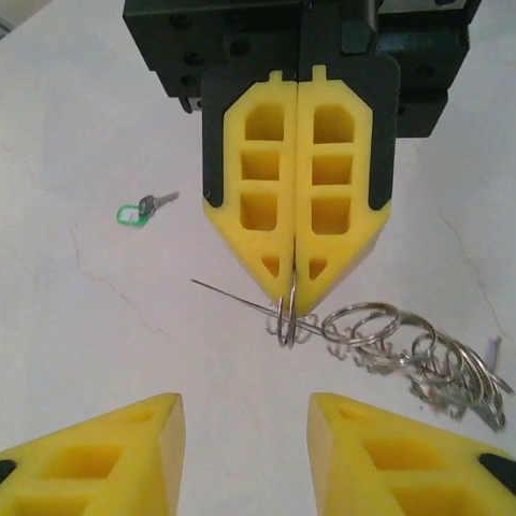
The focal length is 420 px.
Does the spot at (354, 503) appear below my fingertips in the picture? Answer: Yes
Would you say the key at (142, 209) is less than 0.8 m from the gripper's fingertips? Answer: Yes
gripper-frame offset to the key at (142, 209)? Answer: 0.109 m to the left, 0.079 m down, 0.364 m forward
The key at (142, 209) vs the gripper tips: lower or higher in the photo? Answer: Higher
